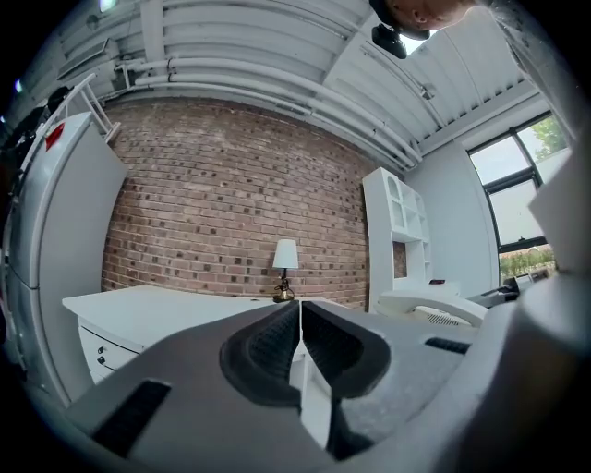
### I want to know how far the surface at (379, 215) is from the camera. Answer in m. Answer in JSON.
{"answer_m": 1.130}

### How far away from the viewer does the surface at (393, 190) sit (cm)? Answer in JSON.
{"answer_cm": 117.4}

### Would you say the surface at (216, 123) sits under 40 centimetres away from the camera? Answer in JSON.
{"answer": false}

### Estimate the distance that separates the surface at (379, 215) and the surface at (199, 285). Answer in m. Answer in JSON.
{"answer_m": 1.457}

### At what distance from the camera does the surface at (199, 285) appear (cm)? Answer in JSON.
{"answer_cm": 71.9}

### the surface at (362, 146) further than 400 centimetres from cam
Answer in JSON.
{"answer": false}

